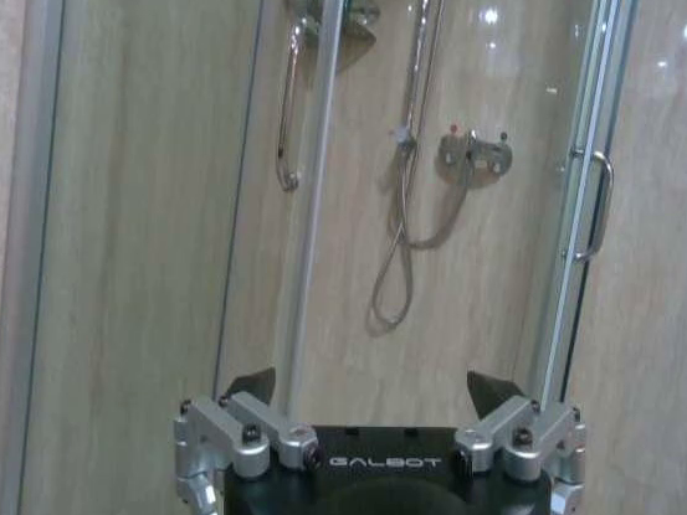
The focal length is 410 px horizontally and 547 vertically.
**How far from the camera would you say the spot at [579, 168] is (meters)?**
0.776 meters

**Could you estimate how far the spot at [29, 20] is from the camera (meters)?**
0.627 meters

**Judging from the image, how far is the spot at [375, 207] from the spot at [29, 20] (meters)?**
0.959 meters

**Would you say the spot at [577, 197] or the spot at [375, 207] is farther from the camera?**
the spot at [375, 207]

